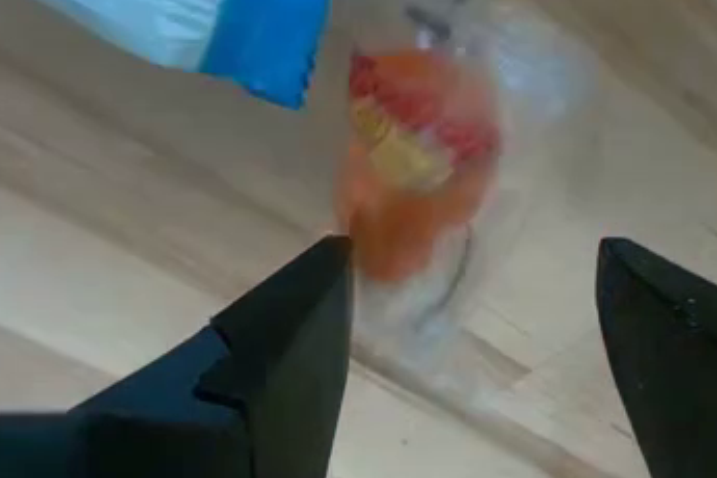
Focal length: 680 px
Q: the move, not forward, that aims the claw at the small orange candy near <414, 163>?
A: left by 1.3 centimeters, then up by 1.7 centimeters
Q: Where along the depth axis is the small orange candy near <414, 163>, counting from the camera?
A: ~10.9 centimeters
